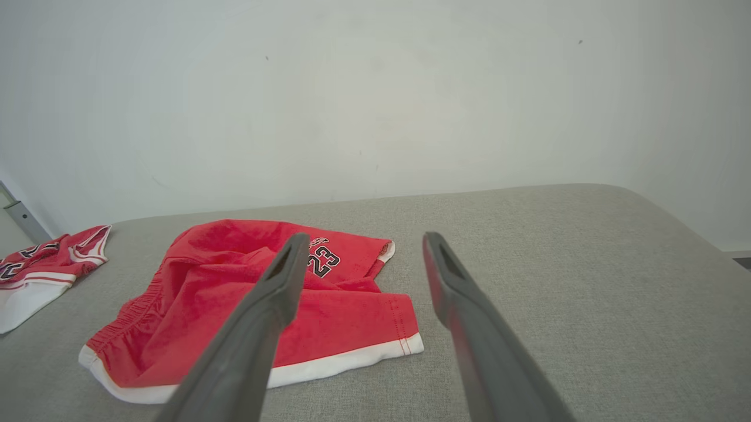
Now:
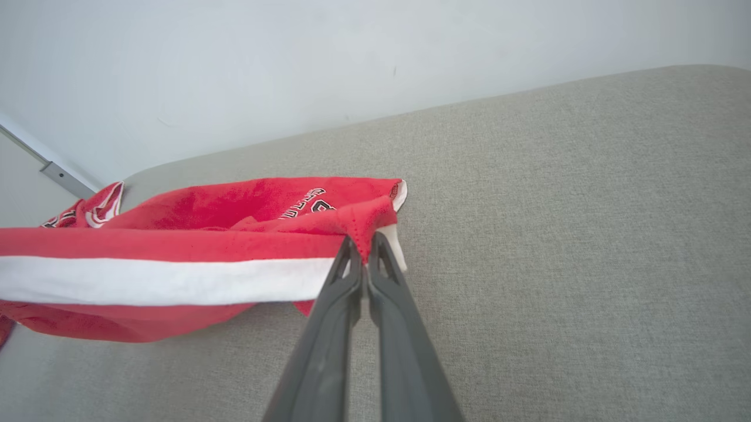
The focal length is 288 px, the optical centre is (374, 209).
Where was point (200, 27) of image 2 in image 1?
[225, 111]
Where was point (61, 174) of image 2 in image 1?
[24, 216]
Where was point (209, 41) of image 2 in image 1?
[229, 123]
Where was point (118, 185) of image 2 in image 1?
[105, 228]
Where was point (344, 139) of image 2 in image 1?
[337, 209]
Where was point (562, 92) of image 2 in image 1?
[503, 193]
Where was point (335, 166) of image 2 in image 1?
[330, 228]
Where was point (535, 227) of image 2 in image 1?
[489, 275]
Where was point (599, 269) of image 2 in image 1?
[535, 303]
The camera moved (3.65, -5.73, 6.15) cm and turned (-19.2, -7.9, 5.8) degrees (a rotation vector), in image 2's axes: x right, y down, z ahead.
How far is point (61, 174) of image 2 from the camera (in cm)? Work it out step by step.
Match in image 1: (24, 216)
Lens distortion: too large to triangulate
Estimated depth ≈ 82.5 cm
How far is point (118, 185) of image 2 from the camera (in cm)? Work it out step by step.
Match in image 1: (105, 228)
Lens distortion: too large to triangulate
Estimated depth ≈ 51.2 cm
